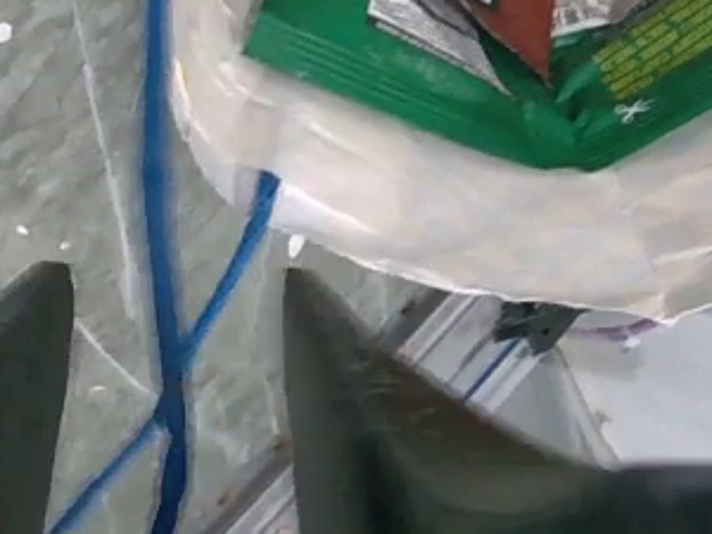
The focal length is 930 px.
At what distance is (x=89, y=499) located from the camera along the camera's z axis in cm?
36.6

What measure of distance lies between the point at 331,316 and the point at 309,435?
17 mm

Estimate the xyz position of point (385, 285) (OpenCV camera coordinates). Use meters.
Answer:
(0.013, 0.008, 0.447)

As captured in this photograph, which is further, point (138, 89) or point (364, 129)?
point (138, 89)

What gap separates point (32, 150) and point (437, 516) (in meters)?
0.277

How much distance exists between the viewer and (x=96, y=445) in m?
0.360

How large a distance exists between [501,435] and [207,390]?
12.39 inches

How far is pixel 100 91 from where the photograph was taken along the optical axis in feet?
1.024

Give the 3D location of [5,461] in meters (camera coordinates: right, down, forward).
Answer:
(-0.038, 0.021, 0.100)

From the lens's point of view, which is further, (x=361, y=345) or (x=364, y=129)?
(x=364, y=129)

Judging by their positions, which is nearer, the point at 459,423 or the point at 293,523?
the point at 459,423

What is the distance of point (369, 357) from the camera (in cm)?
10.5

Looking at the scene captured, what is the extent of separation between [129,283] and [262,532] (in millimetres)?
155

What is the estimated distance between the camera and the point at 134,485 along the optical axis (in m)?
0.381

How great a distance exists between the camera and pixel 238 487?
16.66 inches

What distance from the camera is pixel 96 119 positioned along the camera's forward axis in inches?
12.38

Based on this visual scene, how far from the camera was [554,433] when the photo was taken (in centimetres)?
105.0
